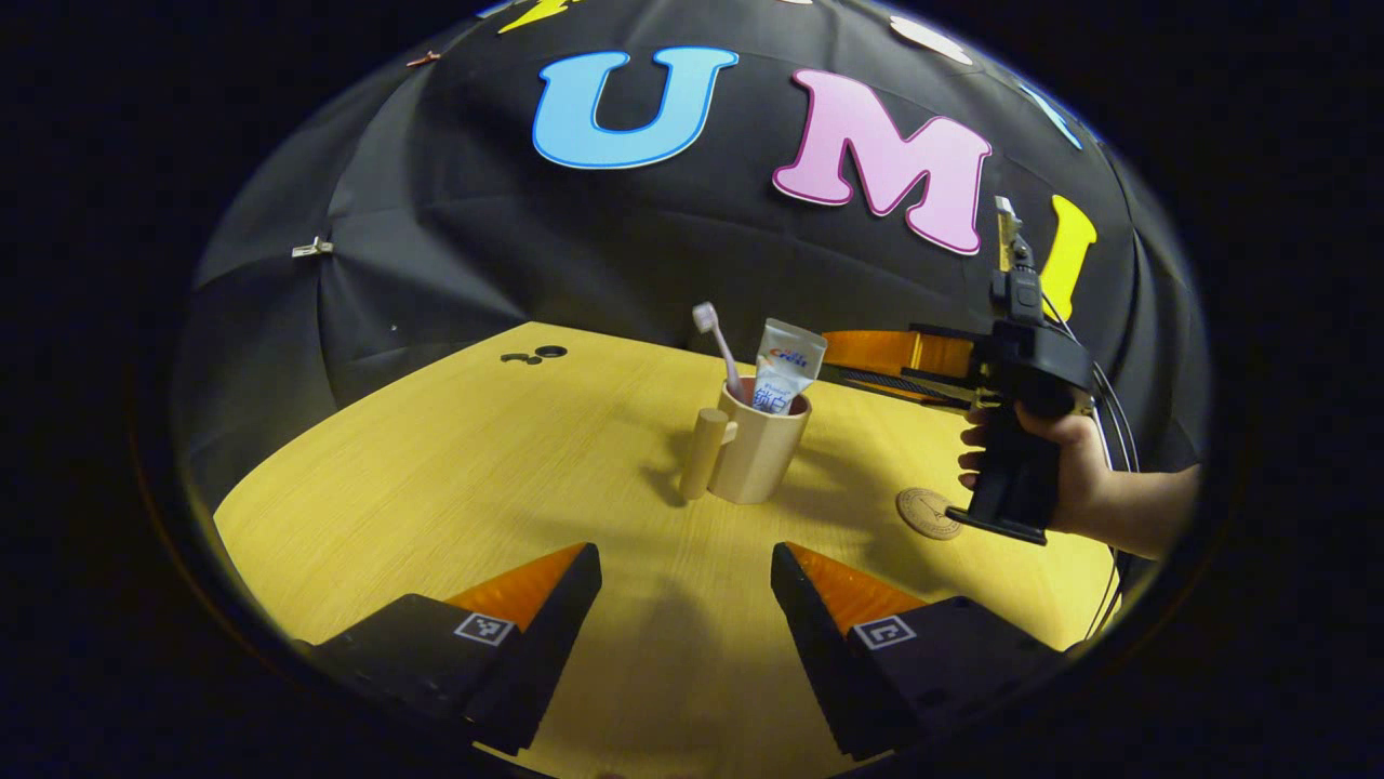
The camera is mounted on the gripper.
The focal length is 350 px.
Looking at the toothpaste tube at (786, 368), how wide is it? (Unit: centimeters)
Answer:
about 4.5 centimeters
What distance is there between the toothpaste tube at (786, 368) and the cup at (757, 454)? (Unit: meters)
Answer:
about 0.078 meters
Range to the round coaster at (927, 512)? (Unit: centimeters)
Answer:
about 28.3 centimeters
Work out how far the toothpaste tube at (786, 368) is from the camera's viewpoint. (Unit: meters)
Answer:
about 0.242 meters
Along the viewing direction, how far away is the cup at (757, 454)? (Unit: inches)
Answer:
about 10.2 inches
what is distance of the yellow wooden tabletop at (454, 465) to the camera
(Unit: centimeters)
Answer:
about 25.4 centimeters
